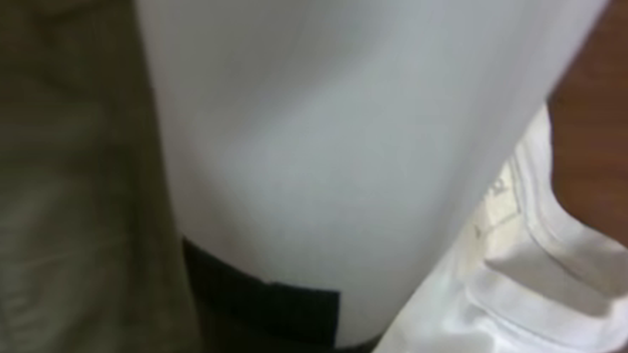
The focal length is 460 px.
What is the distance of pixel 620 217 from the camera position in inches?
9.56

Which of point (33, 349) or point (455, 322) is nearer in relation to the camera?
point (33, 349)

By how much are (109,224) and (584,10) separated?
254 mm

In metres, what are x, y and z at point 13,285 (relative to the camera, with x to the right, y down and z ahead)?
(-0.134, 0.049, 0.194)

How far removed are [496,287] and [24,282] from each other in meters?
0.219

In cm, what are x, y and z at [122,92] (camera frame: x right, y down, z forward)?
(-8.8, -3.8, 20.3)

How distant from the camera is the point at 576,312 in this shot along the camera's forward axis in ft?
0.753

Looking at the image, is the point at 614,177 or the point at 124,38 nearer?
the point at 124,38

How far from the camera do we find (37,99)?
19.6 cm

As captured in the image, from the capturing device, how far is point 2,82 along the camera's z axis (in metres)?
0.195

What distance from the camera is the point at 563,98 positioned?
25.0 cm

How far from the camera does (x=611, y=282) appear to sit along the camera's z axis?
238 mm

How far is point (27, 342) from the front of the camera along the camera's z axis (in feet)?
0.637

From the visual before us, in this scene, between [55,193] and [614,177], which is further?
[614,177]

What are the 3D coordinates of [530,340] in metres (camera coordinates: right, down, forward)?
(0.102, 0.078, 0.230)

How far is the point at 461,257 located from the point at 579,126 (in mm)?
94

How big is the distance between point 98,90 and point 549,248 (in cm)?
23.2

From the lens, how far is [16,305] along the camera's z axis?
0.194m

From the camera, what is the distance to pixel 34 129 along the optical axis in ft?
0.644

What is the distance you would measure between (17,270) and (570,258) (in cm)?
26.3

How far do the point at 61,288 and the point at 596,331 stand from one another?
0.819 ft
